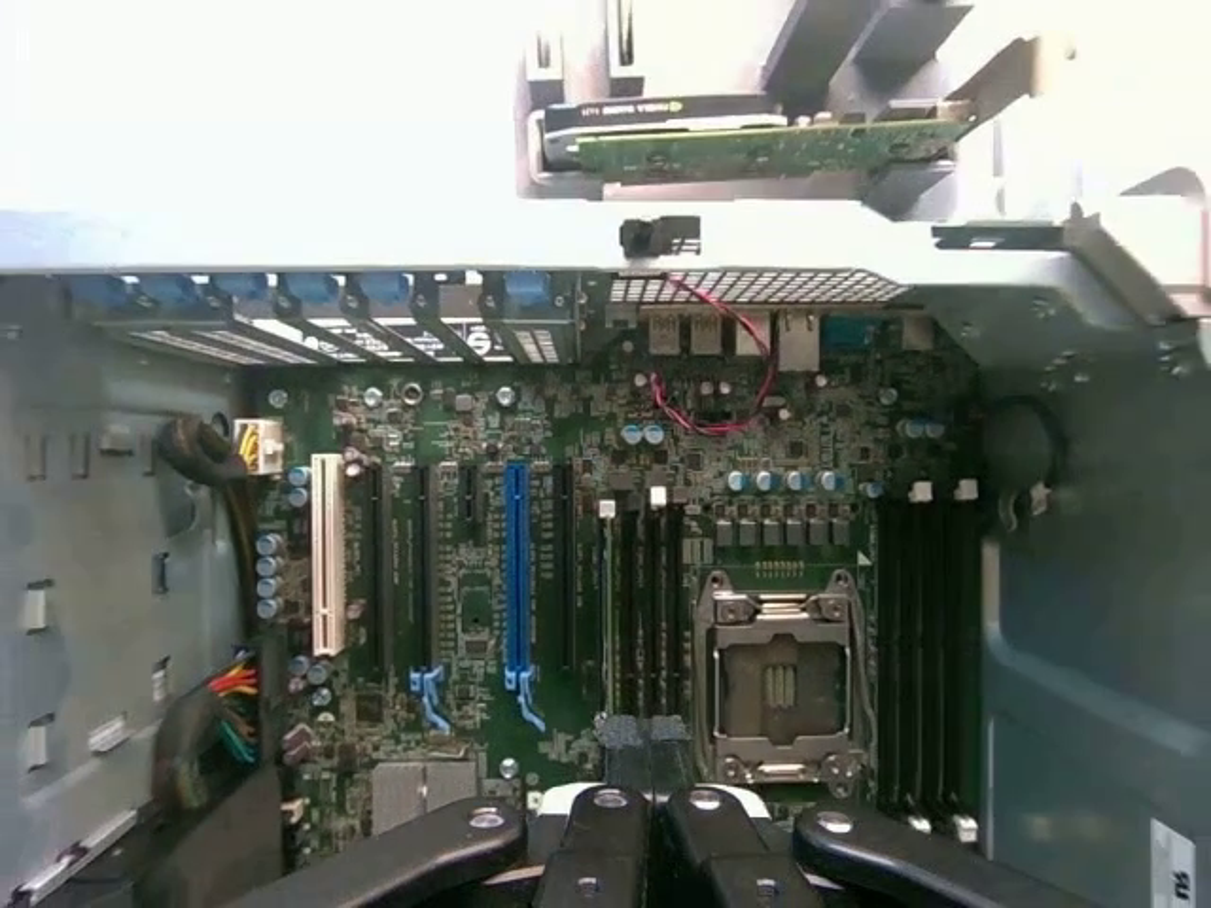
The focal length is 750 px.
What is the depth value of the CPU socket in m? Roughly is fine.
Close to 0.33 m.

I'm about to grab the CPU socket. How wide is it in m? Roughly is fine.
Around 0.08 m, I'd say.

